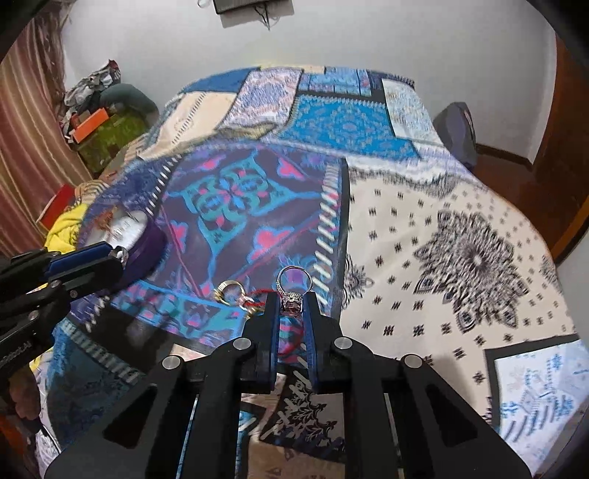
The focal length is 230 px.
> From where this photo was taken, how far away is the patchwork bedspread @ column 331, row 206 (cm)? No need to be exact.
Approx. 18 cm
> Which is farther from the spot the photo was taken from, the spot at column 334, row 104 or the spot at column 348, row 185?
The spot at column 334, row 104
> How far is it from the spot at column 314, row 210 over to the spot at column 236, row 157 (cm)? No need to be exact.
Approx. 12 cm
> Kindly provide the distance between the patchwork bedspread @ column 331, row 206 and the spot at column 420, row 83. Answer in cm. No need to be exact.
Approx. 140 cm
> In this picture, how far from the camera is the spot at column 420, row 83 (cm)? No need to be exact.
Approx. 92 cm
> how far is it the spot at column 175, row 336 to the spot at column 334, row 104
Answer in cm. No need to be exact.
Approx. 55 cm
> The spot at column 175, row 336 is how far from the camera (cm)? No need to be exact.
Approx. 15 cm
